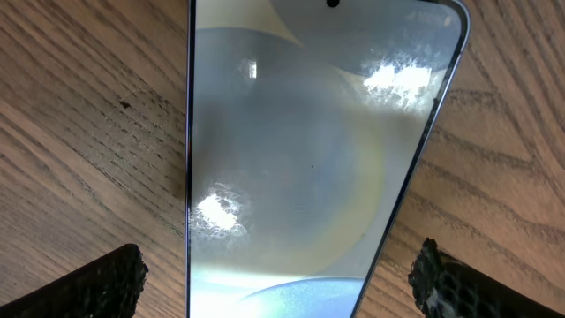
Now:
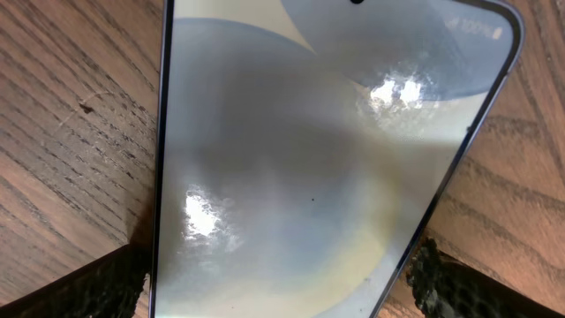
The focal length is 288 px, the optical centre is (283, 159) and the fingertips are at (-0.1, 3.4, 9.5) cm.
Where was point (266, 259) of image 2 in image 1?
[279, 223]
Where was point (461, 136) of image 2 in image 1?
[429, 107]
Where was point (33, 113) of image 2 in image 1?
[86, 111]
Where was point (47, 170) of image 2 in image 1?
[96, 155]
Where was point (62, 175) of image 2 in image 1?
[108, 159]
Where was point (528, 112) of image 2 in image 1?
[483, 84]
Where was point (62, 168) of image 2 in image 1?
[108, 153]
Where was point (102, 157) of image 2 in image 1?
[138, 143]
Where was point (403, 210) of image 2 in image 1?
[387, 173]
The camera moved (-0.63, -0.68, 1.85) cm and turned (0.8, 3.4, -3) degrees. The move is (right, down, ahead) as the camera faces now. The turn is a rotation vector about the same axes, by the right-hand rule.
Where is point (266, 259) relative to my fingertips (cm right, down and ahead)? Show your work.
Match in image 1: (279, 223)
Lens distortion: small
With the camera's turn undone = (279, 223) rotated by (-0.8, -3.4, 3) degrees = (258, 227)
Disparity in y = 227 - 259 = -32 px
Pixels from centre = 227 - 159 = 68 px
Depth = (focal length * move down - pixels from centre * move ahead) / disparity = (288 * (-0.68) - 68 * 1.85) / (-32) = (-195.84 - 125.8) / (-32) = -321.64 / (-32) = 10.1 cm
Right of the camera = (x - centre x) * depth / focal length = (266 - 283) * 10.1 / 288 = -0.6 cm
Down from the camera = (y - centre y) * depth / focal length = (259 - 159) * 10.1 / 288 = 3.5 cm
Offset = (right, down, depth) - fingertips = (-0.6, 3.5, 10.1) - (-0.1, 3.4, 9.5) = (-0.5, 0.1, 0.6) cm
If I closed now, would that point be between the fingertips? yes
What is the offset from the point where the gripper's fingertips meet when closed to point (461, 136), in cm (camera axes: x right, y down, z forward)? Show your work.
Match in image 1: (429, 107)
Lens distortion: small
With the camera's turn undone = (429, 107) rotated by (-0.8, -3.4, 3) degrees = (410, 120)
Disparity in x = 410 - 461 = -51 px
Pixels from centre = 410 - 283 = 127 px
Depth = (focal length * move right - pixels from centre * move ahead) / disparity = (288 * (-0.63) - 127 * 1.85) / (-51) = (-181.44 - 234.95) / (-51) = -416.39 / (-51) = 8.2 cm
Right of the camera = (x - centre x) * depth / focal length = (461 - 283) * 8.2 / 288 = 5.1 cm
Down from the camera = (y - centre y) * depth / focal length = (136 - 159) * 8.2 / 288 = -0.7 cm
Offset = (right, down, depth) - fingertips = (5.1, -0.7, 8.2) - (-0.1, 3.4, 9.5) = (5.2, -4.1, -1.3) cm
If I closed now, would that point be between the fingertips? no
